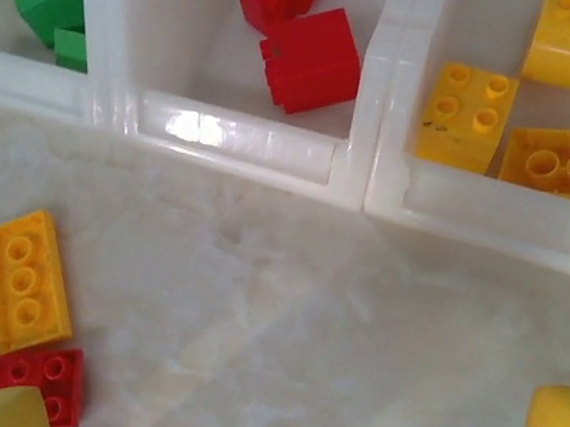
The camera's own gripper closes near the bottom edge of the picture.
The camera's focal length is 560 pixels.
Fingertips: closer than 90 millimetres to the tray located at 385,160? no
